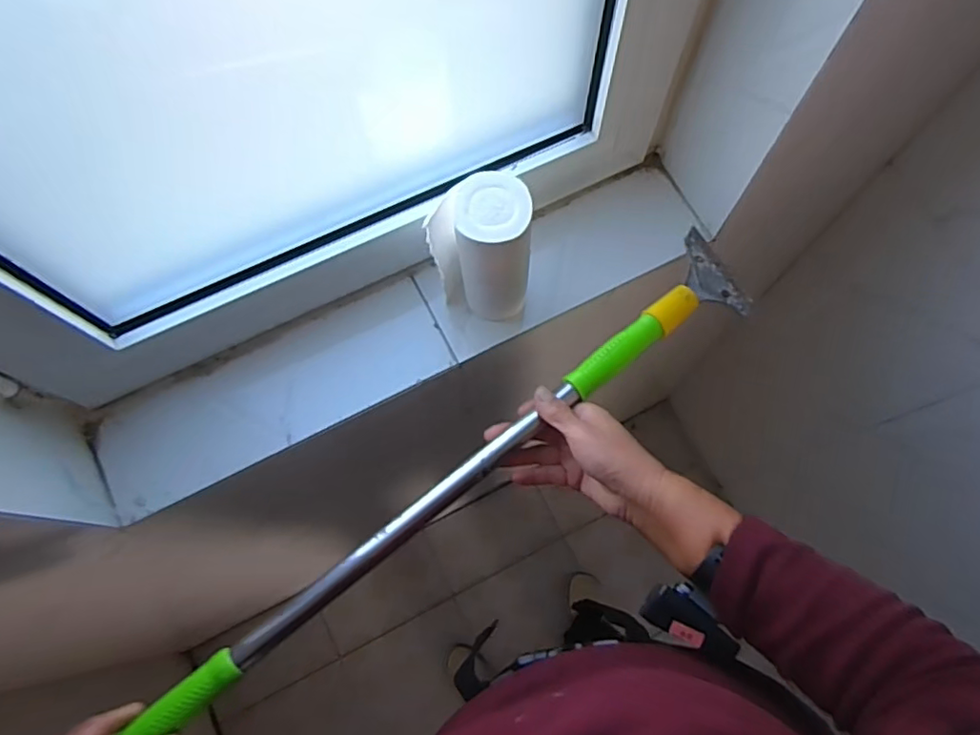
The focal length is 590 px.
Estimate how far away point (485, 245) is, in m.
0.497
